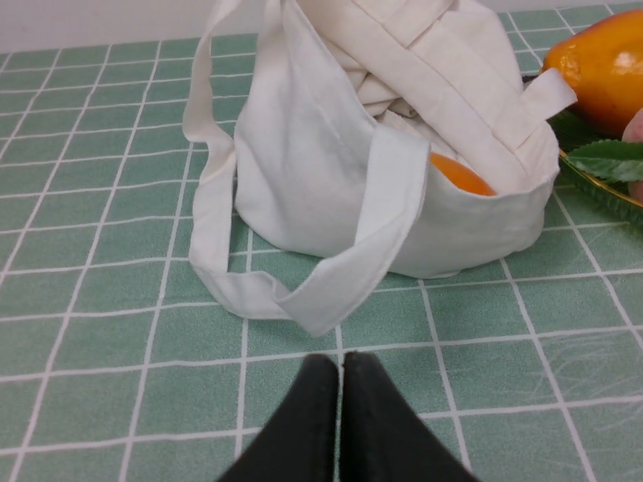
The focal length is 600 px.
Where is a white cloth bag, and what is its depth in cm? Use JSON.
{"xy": [346, 198], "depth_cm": 28.8}
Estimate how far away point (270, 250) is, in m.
0.349
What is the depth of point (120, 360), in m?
0.295
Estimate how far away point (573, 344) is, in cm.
28.9
